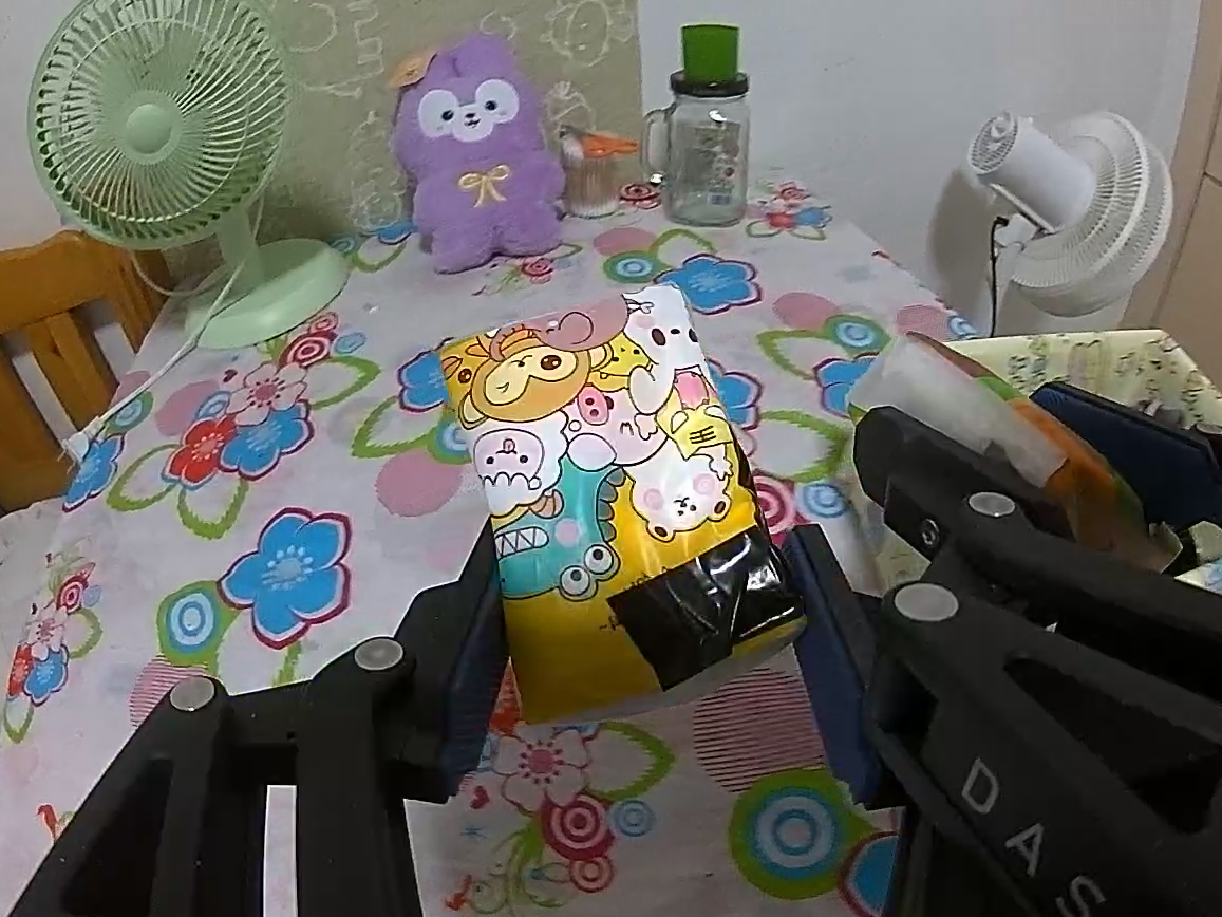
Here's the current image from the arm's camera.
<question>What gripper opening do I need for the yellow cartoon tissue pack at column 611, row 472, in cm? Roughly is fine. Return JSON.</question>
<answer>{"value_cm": 4}</answer>
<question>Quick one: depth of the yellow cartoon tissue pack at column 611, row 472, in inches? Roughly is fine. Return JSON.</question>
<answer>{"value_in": 4}</answer>
